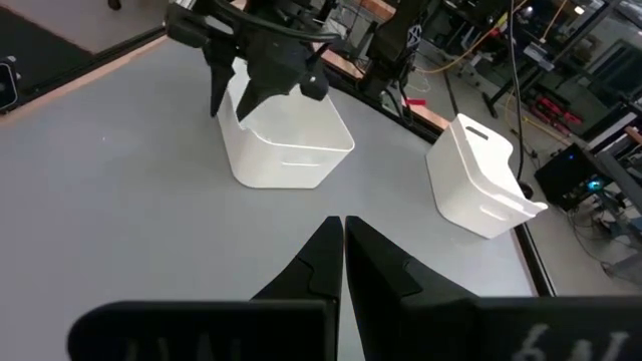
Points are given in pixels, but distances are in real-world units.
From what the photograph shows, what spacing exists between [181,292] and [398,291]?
0.861ft

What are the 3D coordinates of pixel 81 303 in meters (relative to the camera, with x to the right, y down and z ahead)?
(-0.174, 0.092, 0.237)

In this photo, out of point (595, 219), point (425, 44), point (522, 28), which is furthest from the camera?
point (425, 44)

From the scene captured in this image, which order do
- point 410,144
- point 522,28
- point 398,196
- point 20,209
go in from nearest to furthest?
point 20,209, point 398,196, point 410,144, point 522,28

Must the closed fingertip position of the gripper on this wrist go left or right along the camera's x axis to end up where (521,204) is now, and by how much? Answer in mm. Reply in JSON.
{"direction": "right", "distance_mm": 294}

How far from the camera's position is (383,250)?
0.078 metres

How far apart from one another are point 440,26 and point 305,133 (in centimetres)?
411.8

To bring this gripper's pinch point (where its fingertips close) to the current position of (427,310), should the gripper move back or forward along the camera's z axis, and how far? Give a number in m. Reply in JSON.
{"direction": "back", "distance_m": 0.063}

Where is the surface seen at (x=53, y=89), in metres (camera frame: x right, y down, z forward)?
(-0.287, -0.096, 0.350)

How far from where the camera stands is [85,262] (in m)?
0.256

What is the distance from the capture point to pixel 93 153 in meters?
0.322

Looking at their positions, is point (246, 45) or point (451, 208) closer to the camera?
point (246, 45)

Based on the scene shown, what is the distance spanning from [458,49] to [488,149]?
3.933 m

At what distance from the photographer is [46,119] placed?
0.323 metres

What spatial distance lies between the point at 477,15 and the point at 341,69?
3.492 m

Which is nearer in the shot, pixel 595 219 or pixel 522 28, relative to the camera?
pixel 595 219

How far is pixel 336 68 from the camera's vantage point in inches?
27.37

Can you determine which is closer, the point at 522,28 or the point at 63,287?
the point at 63,287

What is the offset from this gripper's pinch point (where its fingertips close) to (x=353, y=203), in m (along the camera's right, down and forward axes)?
(0.038, 0.016, 0.348)

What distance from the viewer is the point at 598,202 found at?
3227 mm

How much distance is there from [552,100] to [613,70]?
0.647 meters

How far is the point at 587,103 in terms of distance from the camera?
4.079 m

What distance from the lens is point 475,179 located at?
482 millimetres

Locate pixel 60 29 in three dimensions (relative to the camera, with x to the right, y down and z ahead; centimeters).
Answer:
(-124.8, -71.7, 156.3)

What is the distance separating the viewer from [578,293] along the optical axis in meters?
2.195

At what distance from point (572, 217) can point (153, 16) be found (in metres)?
3.846

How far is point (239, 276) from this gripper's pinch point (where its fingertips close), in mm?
230
